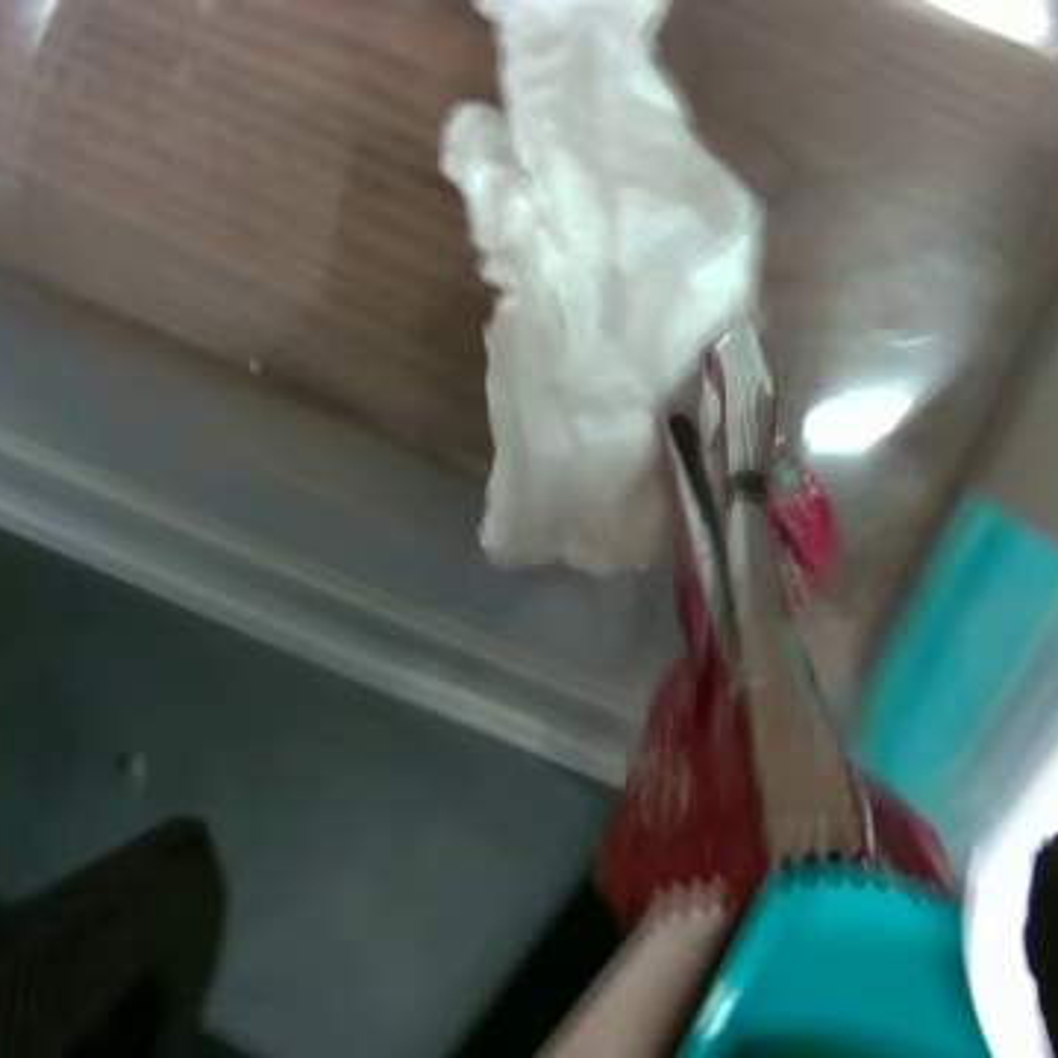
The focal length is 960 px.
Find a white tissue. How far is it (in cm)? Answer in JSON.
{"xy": [615, 224], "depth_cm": 17.9}
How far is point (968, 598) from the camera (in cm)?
23.5
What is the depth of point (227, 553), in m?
0.25
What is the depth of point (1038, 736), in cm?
22.5
